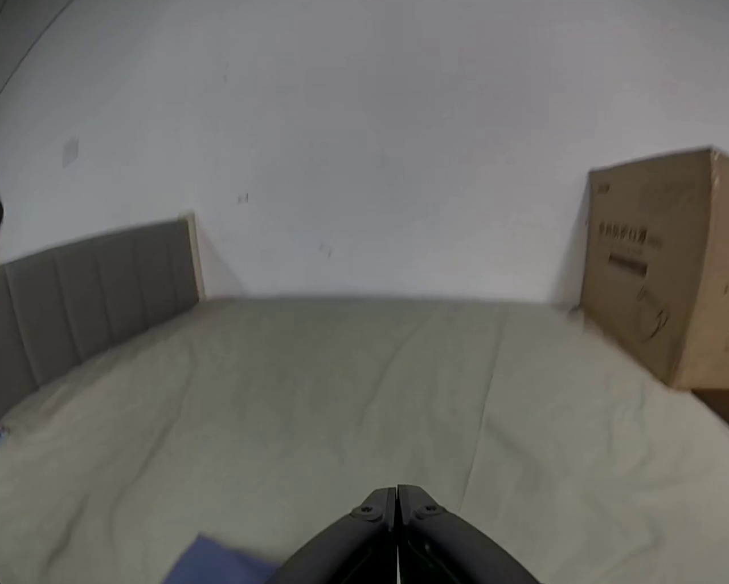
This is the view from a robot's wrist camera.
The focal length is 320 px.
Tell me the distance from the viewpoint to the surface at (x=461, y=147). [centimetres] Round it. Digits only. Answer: 98
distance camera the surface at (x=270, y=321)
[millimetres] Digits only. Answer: 886
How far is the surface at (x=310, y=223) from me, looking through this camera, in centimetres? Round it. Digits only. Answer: 119
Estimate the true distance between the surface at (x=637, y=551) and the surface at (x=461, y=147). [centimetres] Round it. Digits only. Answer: 109
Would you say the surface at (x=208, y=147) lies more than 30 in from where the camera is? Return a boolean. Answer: true
